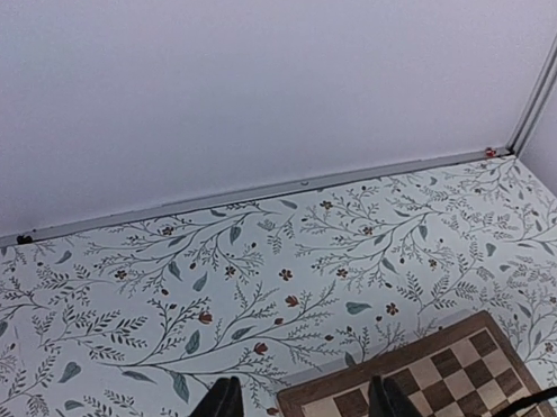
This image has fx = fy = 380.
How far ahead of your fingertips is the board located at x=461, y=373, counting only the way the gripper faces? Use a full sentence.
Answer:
Looking down the gripper's axis, the fingertips are behind the board located at x=461, y=373 by 19.7 cm.
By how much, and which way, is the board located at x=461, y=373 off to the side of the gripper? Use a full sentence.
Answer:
The sideways correction needed to align the end effector with the board located at x=461, y=373 is 17.6 cm right.
